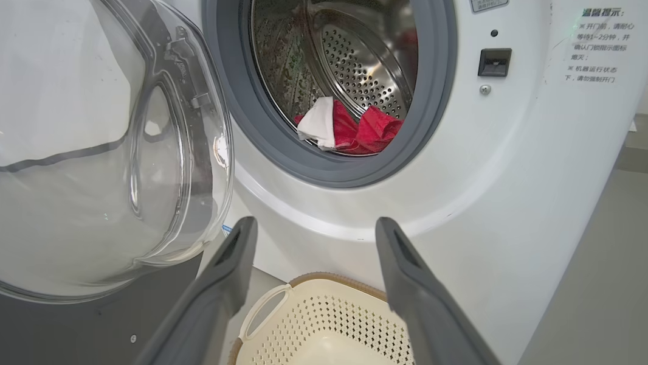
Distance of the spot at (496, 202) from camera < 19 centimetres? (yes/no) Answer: no
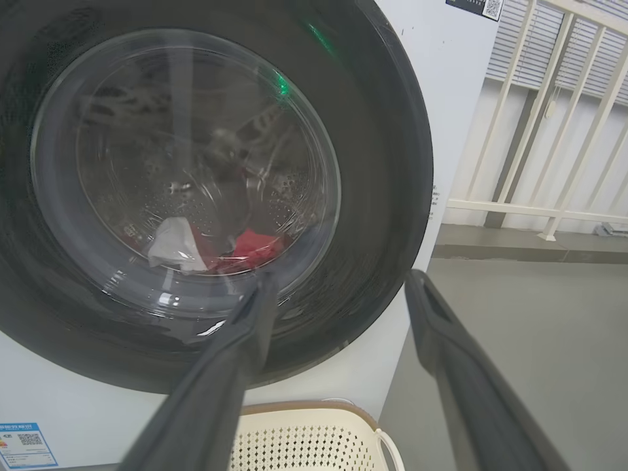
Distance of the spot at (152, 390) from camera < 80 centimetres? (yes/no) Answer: yes
